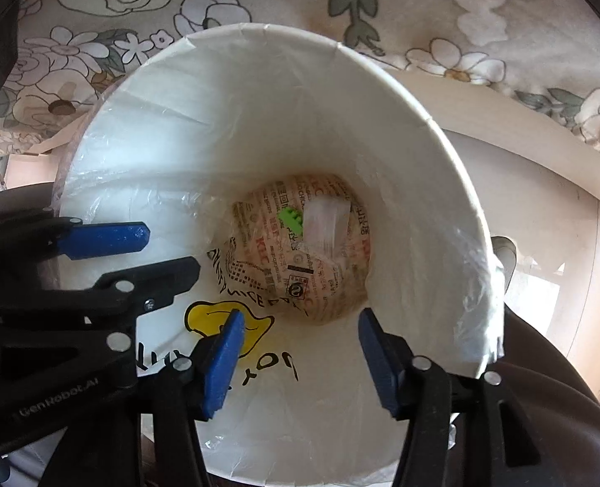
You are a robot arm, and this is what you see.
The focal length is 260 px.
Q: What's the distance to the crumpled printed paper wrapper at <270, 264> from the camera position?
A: From the lens, the crumpled printed paper wrapper at <270, 264> is about 377 millimetres away.
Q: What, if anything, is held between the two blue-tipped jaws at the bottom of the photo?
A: Nothing; the jaws are open.
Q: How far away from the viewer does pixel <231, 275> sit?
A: Pixel <231, 275> lies at roughly 325 millimetres from the camera.
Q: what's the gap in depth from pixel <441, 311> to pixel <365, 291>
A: The offset in depth of pixel <365, 291> relative to pixel <441, 311> is 207 millimetres.
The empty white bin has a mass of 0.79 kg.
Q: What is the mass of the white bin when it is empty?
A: The empty white bin has a mass of 0.79 kg.
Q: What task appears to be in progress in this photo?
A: Putting rubbish into, or retrieving it from, a bin.
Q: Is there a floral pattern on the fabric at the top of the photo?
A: Yes, the fabric bears a floral pattern.
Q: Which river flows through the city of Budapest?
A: The Danube.
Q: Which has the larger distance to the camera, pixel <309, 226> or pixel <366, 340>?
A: Between pixel <366, 340> and pixel <309, 226>, the one that lies farther from the camera is pixel <309, 226>.
